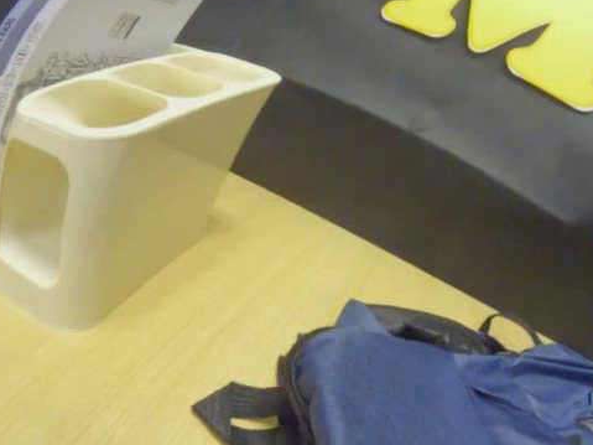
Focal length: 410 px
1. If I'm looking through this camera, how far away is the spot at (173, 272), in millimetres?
About 348mm.
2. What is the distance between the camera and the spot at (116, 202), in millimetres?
About 216mm.
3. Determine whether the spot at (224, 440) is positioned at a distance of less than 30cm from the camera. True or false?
True.
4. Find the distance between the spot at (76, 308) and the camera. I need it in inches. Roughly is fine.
About 9in.
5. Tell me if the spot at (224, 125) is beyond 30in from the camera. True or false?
False.
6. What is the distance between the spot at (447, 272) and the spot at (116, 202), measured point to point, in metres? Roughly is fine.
About 0.52m.
